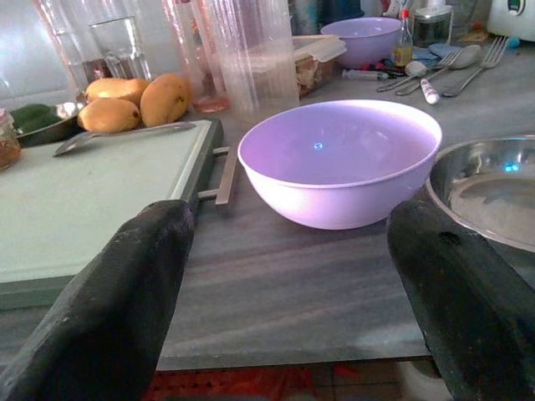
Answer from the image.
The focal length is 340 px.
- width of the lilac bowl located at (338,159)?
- 0.115 m
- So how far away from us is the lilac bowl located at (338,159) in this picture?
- 0.285 m
